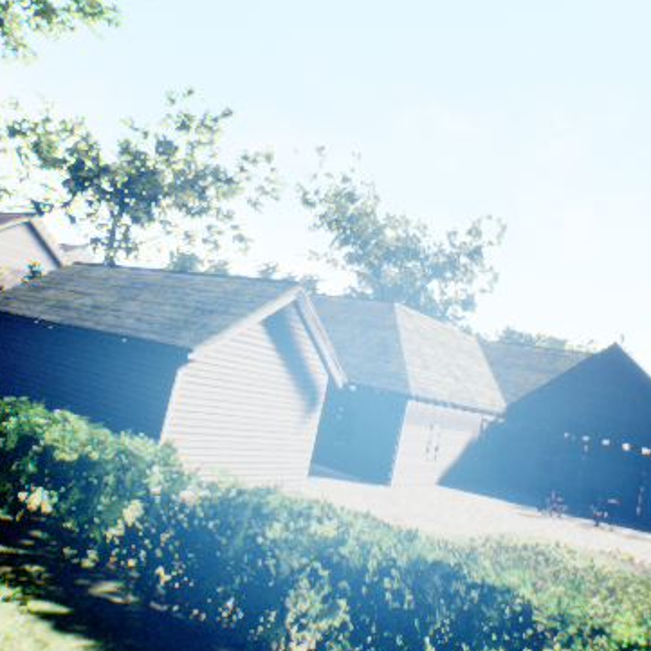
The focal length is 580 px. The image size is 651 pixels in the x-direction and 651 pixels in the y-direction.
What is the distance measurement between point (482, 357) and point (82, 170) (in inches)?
970

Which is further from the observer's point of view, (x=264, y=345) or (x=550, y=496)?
(x=550, y=496)

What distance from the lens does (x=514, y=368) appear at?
32.2 m

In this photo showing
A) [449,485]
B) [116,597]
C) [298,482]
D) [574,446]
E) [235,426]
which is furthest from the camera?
[574,446]

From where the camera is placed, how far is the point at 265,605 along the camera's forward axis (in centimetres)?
673

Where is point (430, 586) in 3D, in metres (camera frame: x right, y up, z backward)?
(1.08, -2.62, -5.73)

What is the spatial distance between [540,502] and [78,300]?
63.8 ft

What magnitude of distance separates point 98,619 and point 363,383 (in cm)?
1589

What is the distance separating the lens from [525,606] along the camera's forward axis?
4.95 meters

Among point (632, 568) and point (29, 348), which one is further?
point (29, 348)

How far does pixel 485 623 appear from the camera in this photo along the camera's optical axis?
5.10 m

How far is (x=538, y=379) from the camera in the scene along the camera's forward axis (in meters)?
30.7

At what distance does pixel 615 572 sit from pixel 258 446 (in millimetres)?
9869

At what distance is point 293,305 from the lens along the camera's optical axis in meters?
16.5

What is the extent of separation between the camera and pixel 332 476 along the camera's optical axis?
21.2 meters

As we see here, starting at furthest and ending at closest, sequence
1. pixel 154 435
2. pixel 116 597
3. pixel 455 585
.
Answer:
pixel 154 435
pixel 116 597
pixel 455 585

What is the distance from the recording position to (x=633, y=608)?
36.2 feet

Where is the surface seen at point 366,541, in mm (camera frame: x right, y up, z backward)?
(481, -2311, -6199)

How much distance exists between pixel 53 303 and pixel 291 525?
1446 cm

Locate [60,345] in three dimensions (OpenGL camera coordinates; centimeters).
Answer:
(-712, -55, -1742)

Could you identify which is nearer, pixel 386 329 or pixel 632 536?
pixel 632 536

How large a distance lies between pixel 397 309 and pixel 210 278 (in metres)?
12.7

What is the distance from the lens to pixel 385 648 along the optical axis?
5659 mm
